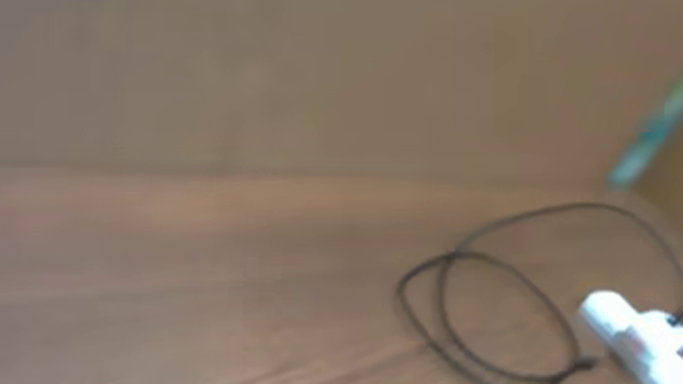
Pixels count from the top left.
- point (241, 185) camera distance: 657 mm
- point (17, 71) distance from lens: 529 mm
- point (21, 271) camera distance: 478 mm
